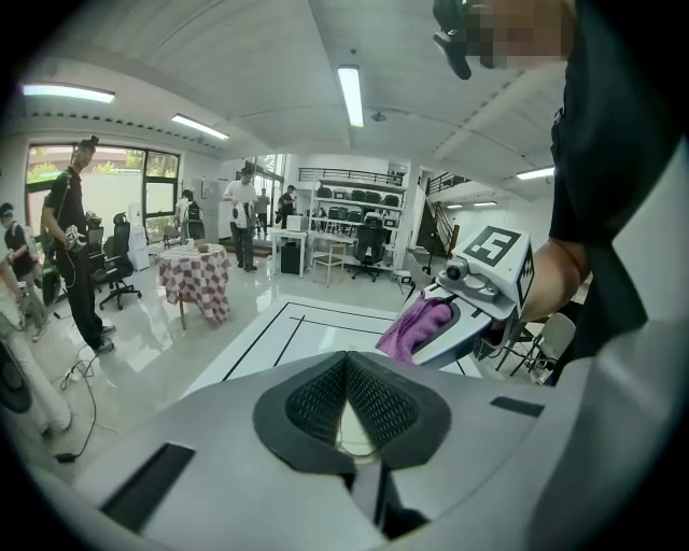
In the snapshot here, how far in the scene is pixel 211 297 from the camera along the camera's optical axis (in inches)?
49.37

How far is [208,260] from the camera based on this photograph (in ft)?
3.77

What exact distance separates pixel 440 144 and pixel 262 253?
4.64 m

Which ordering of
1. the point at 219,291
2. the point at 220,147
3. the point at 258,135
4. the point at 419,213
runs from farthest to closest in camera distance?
the point at 419,213 → the point at 220,147 → the point at 258,135 → the point at 219,291

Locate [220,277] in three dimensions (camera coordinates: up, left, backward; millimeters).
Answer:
(-27, 1141, -1283)

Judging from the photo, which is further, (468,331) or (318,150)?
(318,150)

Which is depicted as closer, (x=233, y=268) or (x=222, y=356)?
(x=222, y=356)

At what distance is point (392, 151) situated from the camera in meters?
3.19

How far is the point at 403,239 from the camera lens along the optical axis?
3.76m

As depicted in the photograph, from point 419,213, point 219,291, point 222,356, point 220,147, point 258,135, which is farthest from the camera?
point 419,213

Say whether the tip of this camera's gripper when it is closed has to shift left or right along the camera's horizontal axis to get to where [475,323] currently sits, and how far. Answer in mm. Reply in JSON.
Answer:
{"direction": "right", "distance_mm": 121}

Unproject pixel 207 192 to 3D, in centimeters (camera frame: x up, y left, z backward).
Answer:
(215.1, 359.2, -324.2)

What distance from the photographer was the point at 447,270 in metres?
0.18

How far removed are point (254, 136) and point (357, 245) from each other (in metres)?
3.24

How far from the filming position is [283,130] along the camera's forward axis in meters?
2.72

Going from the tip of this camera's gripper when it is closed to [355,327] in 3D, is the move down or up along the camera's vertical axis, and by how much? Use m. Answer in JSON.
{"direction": "down", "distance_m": 0.101}

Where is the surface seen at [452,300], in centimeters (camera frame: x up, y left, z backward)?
(-3.1, -12.6, -17.0)

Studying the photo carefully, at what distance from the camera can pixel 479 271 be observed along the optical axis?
0.15 m

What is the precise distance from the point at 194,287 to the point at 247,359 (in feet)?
4.36

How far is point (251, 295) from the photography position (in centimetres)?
206.5

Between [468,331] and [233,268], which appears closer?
[468,331]

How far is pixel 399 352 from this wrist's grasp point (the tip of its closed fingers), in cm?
6.2

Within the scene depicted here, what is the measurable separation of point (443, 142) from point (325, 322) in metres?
4.00

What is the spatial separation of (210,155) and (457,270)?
228.53 inches

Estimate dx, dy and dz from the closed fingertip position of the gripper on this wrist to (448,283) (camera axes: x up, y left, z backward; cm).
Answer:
(4.2, -12.1, -7.4)

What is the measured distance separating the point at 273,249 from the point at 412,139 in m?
3.54

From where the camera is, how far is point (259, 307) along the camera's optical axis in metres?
1.86
